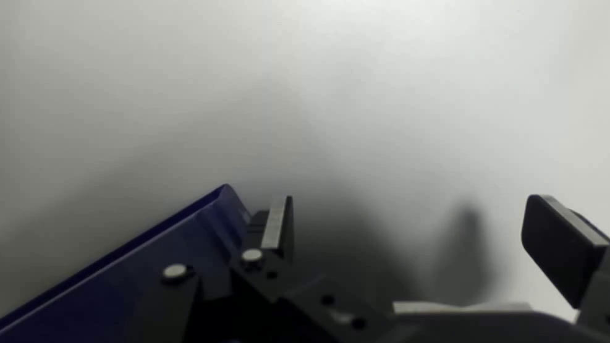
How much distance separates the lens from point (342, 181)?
0.189 metres

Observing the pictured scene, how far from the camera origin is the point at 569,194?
19.1 cm

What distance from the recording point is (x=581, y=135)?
185 millimetres

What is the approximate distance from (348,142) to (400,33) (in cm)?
5.2

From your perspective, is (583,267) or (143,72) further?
(143,72)

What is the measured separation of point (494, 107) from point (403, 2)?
0.061 m

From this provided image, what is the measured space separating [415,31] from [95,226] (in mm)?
163

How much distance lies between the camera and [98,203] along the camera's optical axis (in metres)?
0.190

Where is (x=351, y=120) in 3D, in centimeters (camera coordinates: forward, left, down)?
(18.4, -2.1, -2.3)

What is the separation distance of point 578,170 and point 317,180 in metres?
0.120

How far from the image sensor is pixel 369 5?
174 millimetres

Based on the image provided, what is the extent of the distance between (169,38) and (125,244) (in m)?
0.092

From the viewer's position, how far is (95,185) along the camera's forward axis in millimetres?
189

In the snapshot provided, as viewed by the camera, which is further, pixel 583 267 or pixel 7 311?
pixel 7 311

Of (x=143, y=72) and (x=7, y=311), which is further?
(x=7, y=311)

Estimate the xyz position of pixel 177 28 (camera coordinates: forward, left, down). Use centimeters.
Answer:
(17.6, 5.2, -5.9)

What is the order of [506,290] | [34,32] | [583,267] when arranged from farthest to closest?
[506,290] > [34,32] > [583,267]

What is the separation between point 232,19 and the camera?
0.175 meters

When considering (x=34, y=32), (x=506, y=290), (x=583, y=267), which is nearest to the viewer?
(x=583, y=267)

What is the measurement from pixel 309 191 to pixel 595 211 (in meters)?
0.134

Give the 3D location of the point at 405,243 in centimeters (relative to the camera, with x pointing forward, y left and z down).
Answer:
(19.5, -4.7, 3.3)

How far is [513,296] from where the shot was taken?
0.200 metres

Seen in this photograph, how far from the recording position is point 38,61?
0.179m
